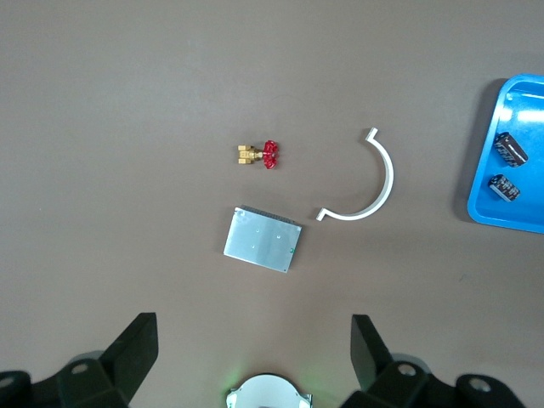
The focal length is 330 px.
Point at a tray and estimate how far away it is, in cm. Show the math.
Position in the image: (518, 115)
Edges: (505, 83), (505, 227)
Span in pixels = 227 - 83 = 144 px
Physical span ≈ 25.4 cm
Depth = focal length × physical span / span in pixels = 330 × 25.4 / 144 = 58.2 cm
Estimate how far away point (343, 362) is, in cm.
71.5
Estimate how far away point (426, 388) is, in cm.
9.7
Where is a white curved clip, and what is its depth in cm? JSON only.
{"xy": [346, 217], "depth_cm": 62.8}
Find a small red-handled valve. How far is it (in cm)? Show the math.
Position in the image: (248, 155)
Edges: (239, 154), (278, 154)
Span in pixels = 278 - 239 = 39 px
Physical span ≈ 7.3 cm
Depth = focal length × physical span / span in pixels = 330 × 7.3 / 39 = 61.8 cm
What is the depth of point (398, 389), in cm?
9.5
